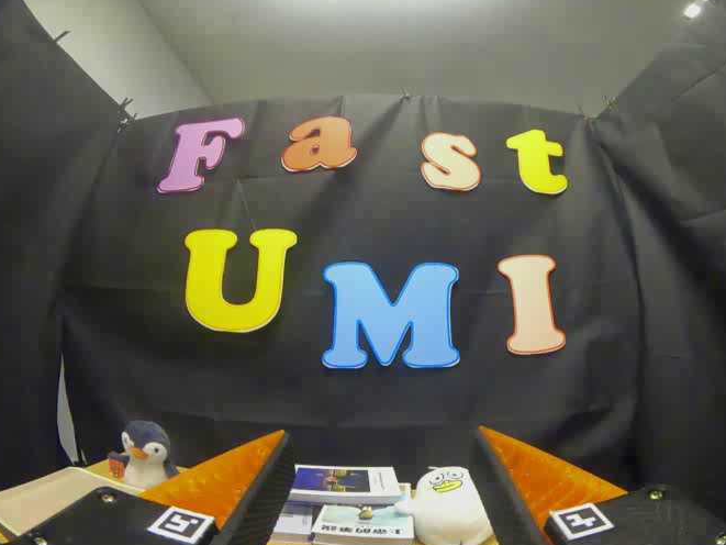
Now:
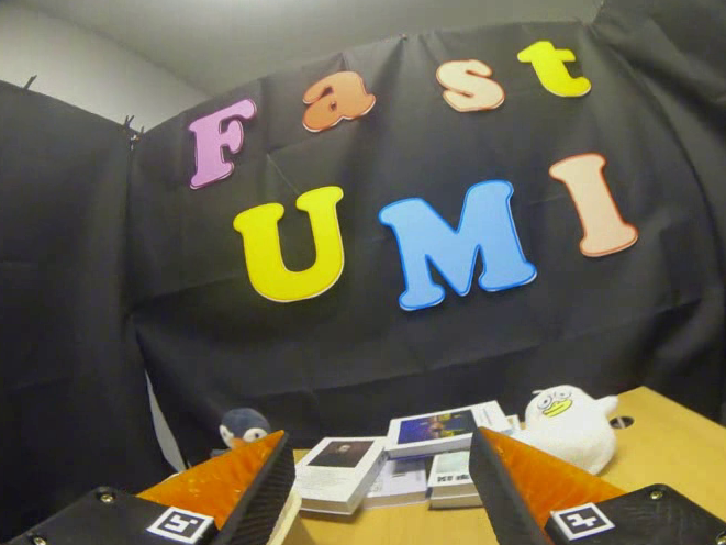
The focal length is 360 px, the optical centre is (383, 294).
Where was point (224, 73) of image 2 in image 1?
[231, 83]
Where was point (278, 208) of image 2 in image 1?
[232, 237]
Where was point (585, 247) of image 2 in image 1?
[512, 344]
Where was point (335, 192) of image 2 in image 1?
[290, 237]
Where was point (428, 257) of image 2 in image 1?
[360, 322]
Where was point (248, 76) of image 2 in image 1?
[250, 94]
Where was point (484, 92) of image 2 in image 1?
[461, 172]
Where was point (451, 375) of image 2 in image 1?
[356, 435]
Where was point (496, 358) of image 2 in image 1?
[402, 429]
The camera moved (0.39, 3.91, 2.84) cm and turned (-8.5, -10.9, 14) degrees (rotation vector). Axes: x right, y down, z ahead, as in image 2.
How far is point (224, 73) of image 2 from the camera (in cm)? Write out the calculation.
Match in image 1: (231, 83)
Lens distortion: too large to triangulate
Estimated depth ≈ 239.9 cm
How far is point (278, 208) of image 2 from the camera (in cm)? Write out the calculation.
Match in image 1: (232, 237)
Lens distortion: too large to triangulate
Estimated depth ≈ 100.3 cm
